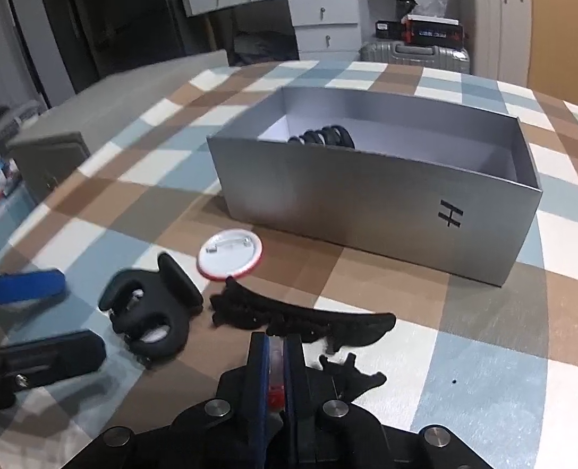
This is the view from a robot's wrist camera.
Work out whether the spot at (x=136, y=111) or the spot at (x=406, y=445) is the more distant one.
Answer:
spot at (x=136, y=111)
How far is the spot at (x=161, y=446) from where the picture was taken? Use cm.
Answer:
6.1
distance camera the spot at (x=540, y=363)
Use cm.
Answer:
11.6
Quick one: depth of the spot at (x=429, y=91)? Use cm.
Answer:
39.0
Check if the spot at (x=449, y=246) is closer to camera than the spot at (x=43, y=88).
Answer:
yes
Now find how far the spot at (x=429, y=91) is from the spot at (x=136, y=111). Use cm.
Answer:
41.6
